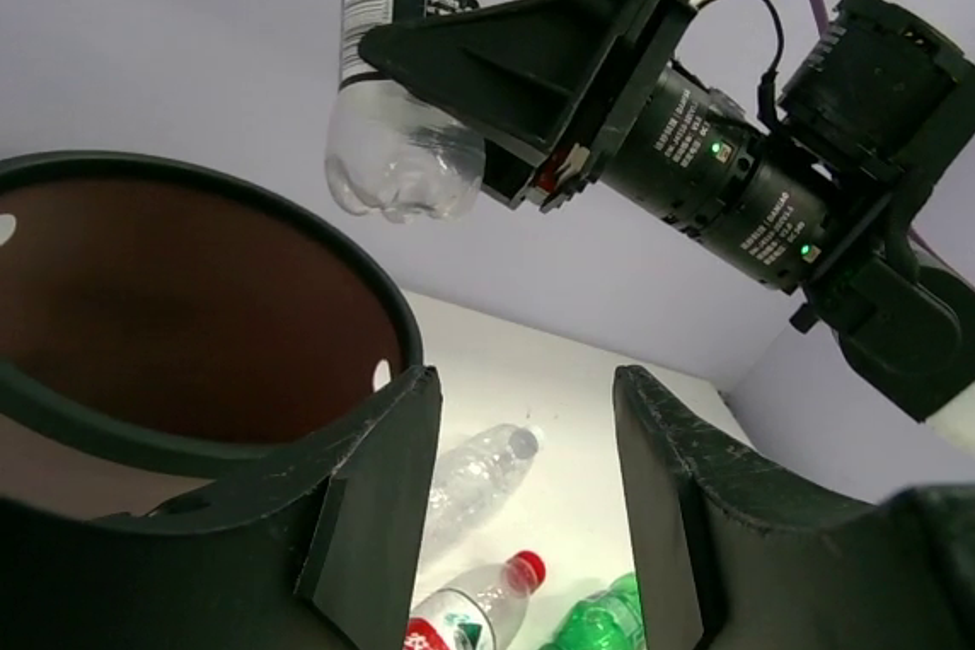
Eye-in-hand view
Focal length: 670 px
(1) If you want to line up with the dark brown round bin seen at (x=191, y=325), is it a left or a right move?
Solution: Left
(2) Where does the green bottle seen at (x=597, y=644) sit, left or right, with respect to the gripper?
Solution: Right
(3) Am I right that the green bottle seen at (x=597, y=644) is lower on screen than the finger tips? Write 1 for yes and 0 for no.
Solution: 1
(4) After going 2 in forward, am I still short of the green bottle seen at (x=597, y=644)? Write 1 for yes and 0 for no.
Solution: 0
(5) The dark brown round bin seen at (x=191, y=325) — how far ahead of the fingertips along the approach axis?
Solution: Approximately 5.6 in
